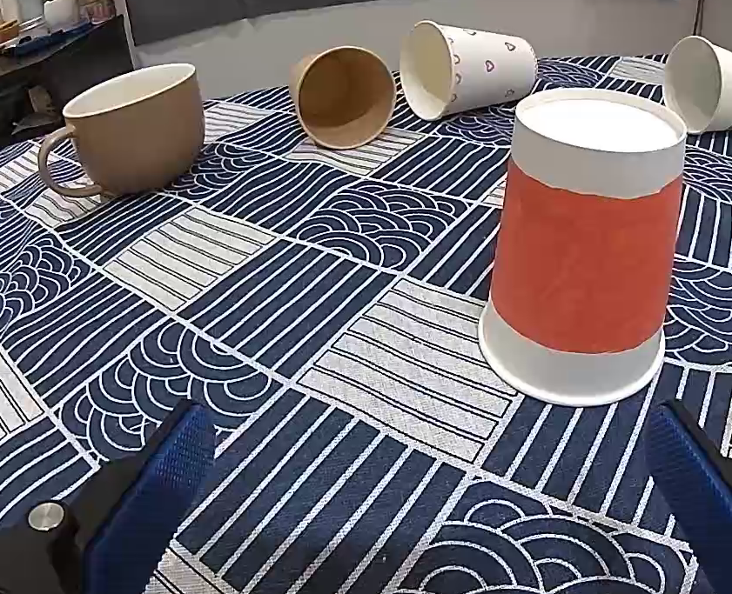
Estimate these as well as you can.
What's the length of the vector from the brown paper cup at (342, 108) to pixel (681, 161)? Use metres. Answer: About 0.289 metres
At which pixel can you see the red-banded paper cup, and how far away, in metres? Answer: (581, 254), 0.142 metres
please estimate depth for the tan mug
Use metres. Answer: About 0.304 metres
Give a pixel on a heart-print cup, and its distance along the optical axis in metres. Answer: (468, 80), 0.345 metres
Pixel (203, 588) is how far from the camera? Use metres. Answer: About 0.134 metres
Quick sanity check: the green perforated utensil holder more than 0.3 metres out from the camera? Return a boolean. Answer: I can't spot any green perforated utensil holder.
